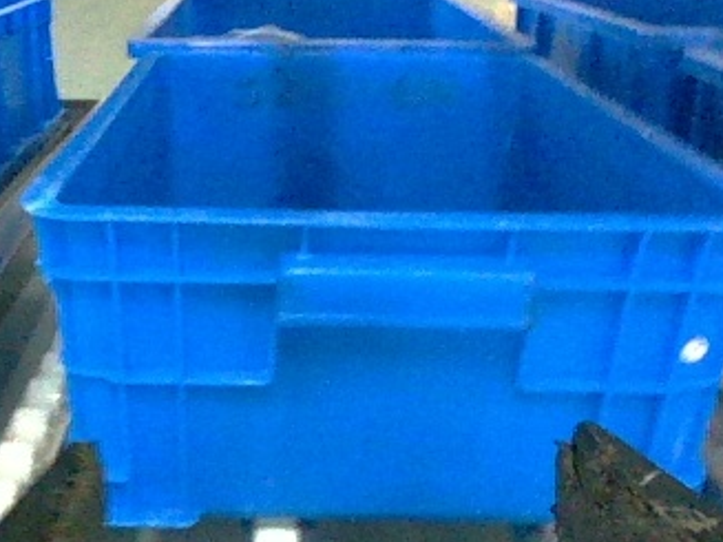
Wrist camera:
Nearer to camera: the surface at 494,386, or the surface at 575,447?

The surface at 575,447

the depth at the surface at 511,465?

About 0.413 meters

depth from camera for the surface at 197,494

About 0.413 meters

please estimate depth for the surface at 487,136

About 0.783 meters

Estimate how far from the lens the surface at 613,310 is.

About 0.382 meters

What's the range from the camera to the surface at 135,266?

About 0.355 meters

